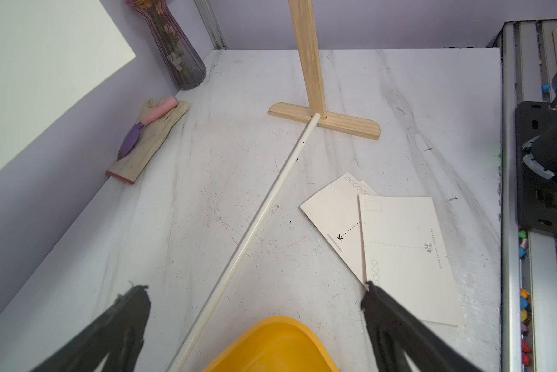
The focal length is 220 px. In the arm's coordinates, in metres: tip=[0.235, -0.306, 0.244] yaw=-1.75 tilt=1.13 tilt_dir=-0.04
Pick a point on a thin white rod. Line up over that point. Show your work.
Thin white rod: pixel (233, 264)
Going straight down, the gripper lands at: (305, 326)
Offset right in the picture ≈ -0.100 m
Offset up in the picture ≈ 0.075 m
Picture right, in the arm's axes = (cos(yaw), sin(yaw)) = (cos(-1.75), sin(-1.75)) = (-0.178, -0.984)
Picture up, in the arm's axes = (-sin(yaw), cos(yaw)) = (0.984, -0.178)
Move = offset right × picture right + offset up × picture up = -0.100 × (-0.178, -0.984) + 0.075 × (0.984, -0.178) = (0.092, 0.085) m
Goal = tip + move = (0.235, -0.306) + (0.092, 0.085) = (0.327, -0.221) m
Length of the move = √(0.092² + 0.085²) = 0.125 m
Already lined up (within 0.02 m)? 0.125 ≥ 0.02, so no
